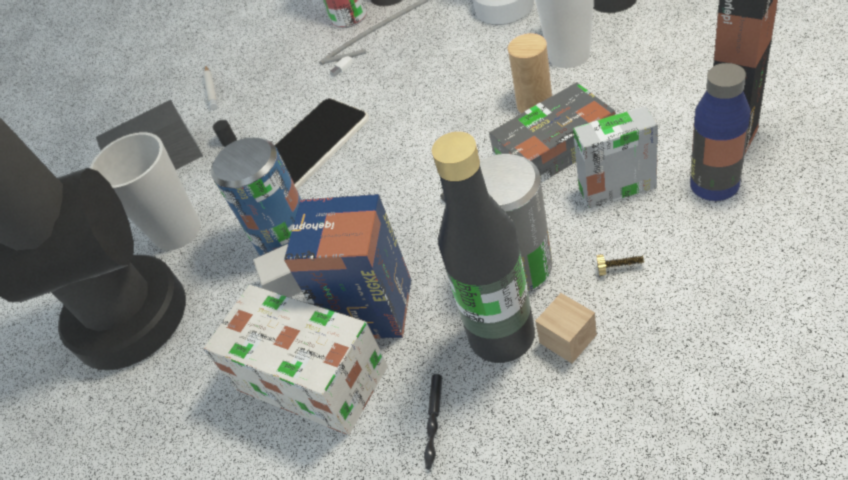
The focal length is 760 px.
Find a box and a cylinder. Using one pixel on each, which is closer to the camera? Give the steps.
Box: at (298, 357), depth ≈ 61.9 cm
Cylinder: at (529, 70), depth ≈ 79.9 cm
Comparison: 61.9 < 79.9
Closer to the camera: box
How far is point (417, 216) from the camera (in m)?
0.79
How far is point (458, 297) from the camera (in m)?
0.60
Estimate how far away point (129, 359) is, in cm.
73.5
